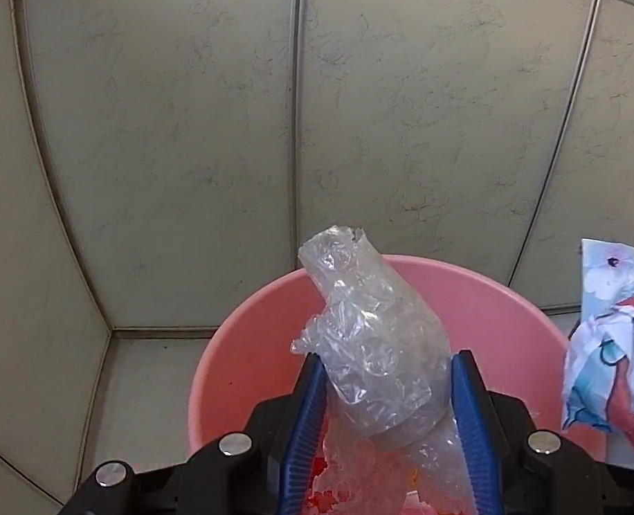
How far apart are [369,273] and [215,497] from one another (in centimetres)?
7.4

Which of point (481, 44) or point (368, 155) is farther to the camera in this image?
point (368, 155)

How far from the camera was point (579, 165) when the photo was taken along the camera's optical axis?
0.585m

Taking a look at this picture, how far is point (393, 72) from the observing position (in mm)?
496

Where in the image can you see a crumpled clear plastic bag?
(369, 333)

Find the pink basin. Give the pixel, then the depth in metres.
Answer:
[255,341], 0.261 metres

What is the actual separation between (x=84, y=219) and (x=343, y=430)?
0.629 meters

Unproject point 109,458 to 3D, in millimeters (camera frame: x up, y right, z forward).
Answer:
(-336, -371, 613)

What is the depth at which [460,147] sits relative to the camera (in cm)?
56.7

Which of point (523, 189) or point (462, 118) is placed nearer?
point (462, 118)

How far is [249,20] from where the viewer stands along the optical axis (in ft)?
1.463

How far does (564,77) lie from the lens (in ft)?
1.609

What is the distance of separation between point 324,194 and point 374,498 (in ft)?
1.683

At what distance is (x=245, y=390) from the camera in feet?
0.825

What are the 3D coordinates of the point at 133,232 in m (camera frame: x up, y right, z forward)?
(0.038, -0.293, 0.633)

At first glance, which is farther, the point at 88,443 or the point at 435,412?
the point at 88,443

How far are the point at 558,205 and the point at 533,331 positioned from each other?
496 mm

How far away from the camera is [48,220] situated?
0.558 m

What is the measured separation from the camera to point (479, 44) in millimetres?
468
